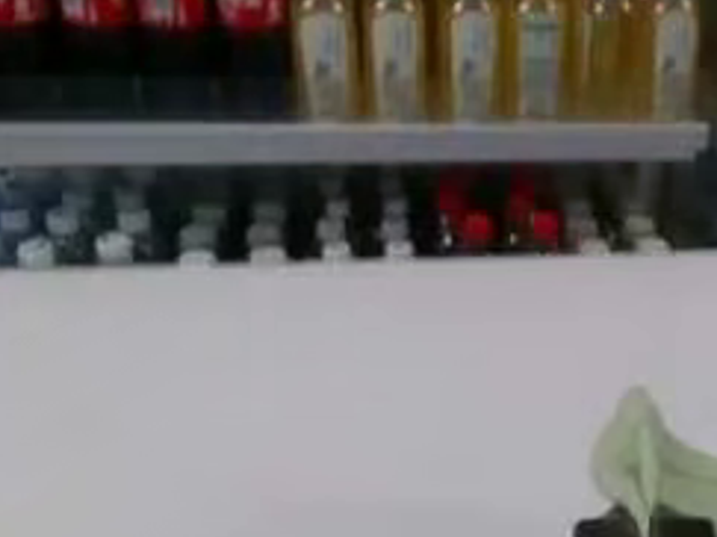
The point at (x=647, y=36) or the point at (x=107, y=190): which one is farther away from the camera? The point at (x=107, y=190), I'd say.
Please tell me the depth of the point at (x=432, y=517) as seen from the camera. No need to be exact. 0.39m or so.
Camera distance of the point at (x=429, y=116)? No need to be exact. It's roughly 1.03m from the lens.
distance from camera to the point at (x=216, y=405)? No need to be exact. The camera is 0.46m from the point at (x=216, y=405).
